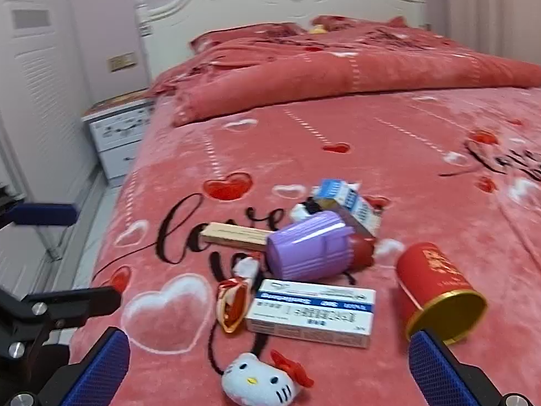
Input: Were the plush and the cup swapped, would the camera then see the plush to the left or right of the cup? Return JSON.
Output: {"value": "right"}
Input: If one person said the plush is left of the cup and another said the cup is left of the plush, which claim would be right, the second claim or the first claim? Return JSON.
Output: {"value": "the first claim"}
